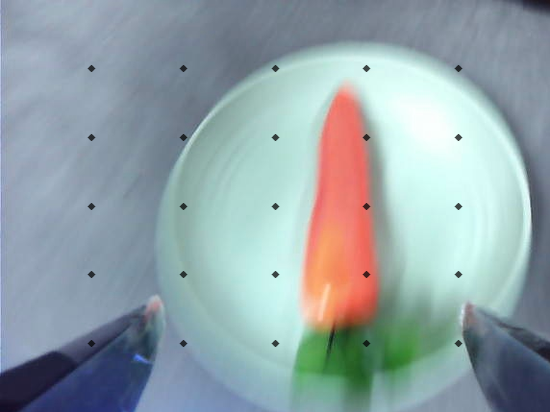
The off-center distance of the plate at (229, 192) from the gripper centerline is 55 mm to the left.
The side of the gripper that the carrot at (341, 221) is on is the right.
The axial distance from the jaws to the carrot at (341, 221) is 99 mm.
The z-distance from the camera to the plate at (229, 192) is 281 mm.
